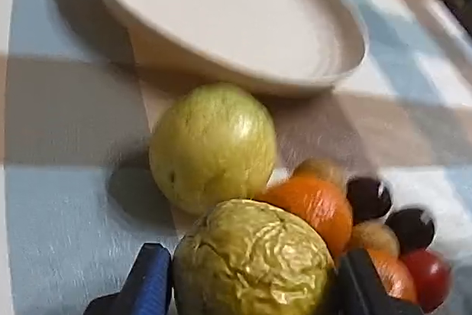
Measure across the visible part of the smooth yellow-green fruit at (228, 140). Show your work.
Physical size ≈ 5.4 cm
Opposite edges: (151, 171), (273, 123)
Size in pixels = √((273 - 151)² + (171 - 123)²) = 131 px
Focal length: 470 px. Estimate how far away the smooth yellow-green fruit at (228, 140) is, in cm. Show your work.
Depth = focal length × physical size / size in pixels = 470 × 5.4 / 131 = 19.4 cm
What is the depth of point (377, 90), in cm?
36.3
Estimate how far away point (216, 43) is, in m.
0.298
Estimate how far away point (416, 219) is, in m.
0.234
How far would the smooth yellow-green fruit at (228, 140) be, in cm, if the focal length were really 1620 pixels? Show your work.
Depth = focal length × physical size / size in pixels = 1620 × 5.4 / 131 = 66.8 cm
